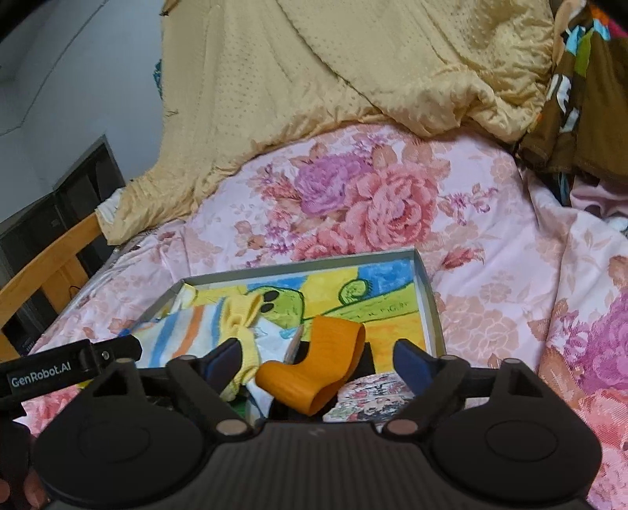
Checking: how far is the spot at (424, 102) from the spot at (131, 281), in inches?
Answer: Somewhere around 20.3 inches.
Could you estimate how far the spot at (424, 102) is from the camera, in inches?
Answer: Around 14.0 inches.
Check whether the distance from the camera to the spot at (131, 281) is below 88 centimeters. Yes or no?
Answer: Yes.
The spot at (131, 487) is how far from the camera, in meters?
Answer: 0.032 meters.
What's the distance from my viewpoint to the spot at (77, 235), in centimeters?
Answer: 49.6 centimeters.
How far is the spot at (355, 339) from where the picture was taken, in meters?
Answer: 0.204 meters from the camera.
